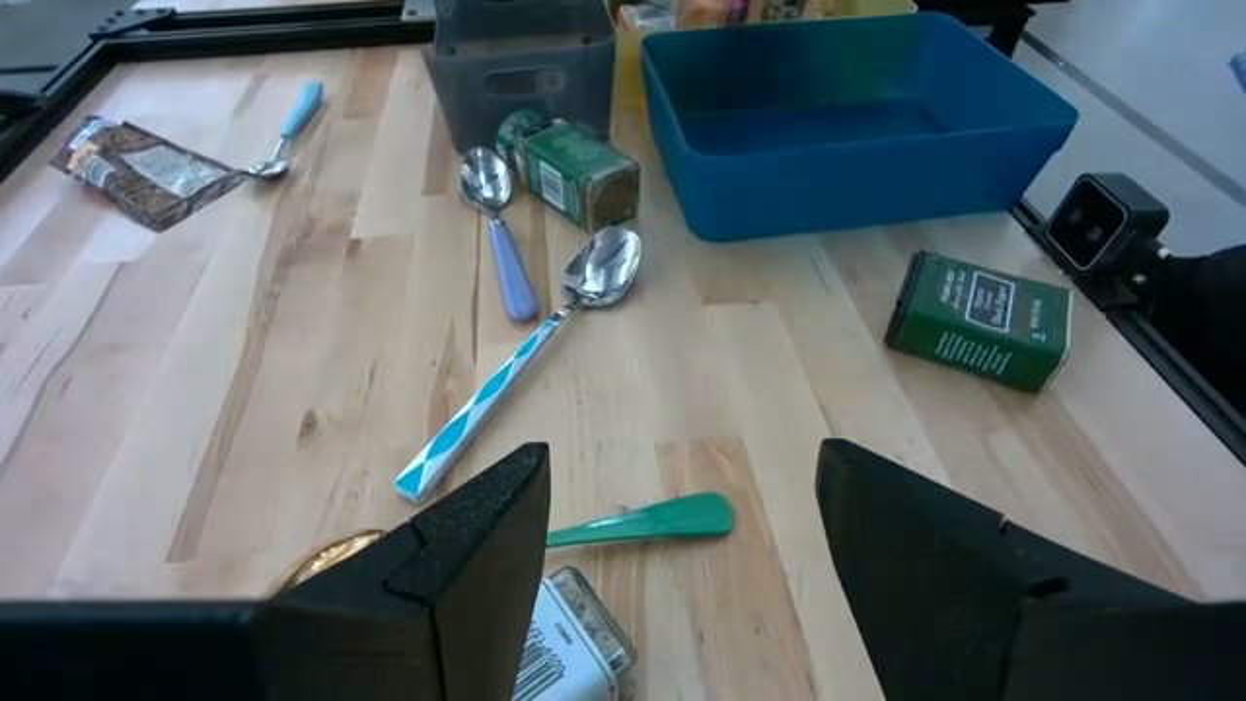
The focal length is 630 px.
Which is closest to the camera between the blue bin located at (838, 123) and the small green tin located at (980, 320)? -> The small green tin.
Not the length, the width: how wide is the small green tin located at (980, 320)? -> 5.6 centimetres.
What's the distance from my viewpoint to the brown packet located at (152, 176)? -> 45.3 centimetres.
